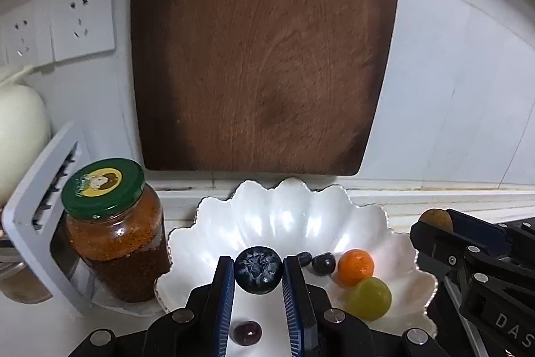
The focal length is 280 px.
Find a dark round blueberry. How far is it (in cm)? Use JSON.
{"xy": [257, 266], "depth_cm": 11.7}
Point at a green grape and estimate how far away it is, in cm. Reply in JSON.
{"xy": [369, 300], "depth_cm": 25.0}
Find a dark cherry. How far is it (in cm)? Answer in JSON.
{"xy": [324, 264], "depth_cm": 30.8}
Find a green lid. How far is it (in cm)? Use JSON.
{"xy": [105, 187], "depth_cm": 21.3}
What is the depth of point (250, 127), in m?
0.292
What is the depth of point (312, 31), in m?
0.230
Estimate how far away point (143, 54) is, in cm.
23.1
